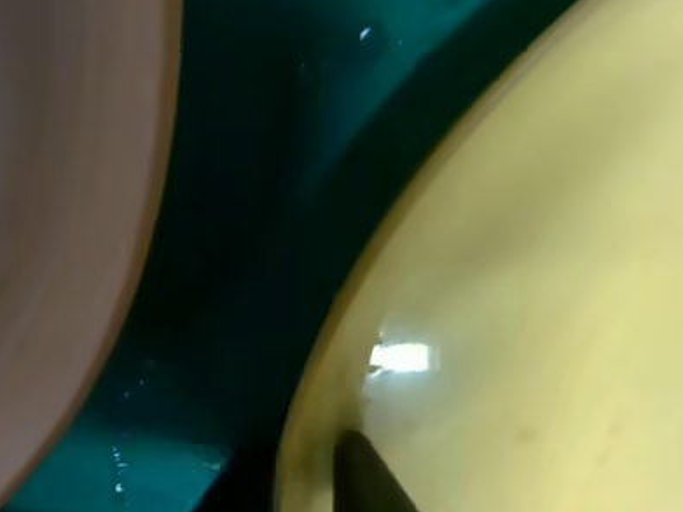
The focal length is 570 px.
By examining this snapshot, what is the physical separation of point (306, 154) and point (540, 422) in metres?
0.069

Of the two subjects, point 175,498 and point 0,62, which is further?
point 175,498

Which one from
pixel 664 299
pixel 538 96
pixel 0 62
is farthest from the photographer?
pixel 664 299

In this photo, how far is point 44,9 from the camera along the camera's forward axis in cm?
6.0

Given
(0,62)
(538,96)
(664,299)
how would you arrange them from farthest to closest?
1. (664,299)
2. (538,96)
3. (0,62)

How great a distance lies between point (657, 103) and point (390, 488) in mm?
69

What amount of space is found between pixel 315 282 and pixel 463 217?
25 mm

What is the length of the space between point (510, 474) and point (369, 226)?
0.061 metres

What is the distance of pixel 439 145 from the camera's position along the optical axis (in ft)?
0.269

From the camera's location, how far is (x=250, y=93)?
0.244 ft

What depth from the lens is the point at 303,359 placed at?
0.091 metres

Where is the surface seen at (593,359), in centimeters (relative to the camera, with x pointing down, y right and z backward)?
(1.9, 4.6, -10.6)

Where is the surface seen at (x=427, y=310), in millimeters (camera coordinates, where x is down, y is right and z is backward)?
(9, 14, -93)

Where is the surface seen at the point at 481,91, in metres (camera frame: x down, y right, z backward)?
(-0.023, 0.019, -0.080)

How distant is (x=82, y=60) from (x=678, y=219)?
0.094 m

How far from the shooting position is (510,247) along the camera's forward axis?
0.092 meters

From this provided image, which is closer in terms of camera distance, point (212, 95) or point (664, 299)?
point (212, 95)

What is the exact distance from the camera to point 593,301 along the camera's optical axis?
0.101 metres

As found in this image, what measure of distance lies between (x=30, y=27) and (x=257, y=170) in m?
0.032

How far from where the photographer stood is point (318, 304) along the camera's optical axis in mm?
88

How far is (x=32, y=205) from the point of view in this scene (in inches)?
2.67

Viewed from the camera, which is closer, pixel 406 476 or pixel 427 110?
pixel 427 110

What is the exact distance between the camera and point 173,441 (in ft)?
0.304
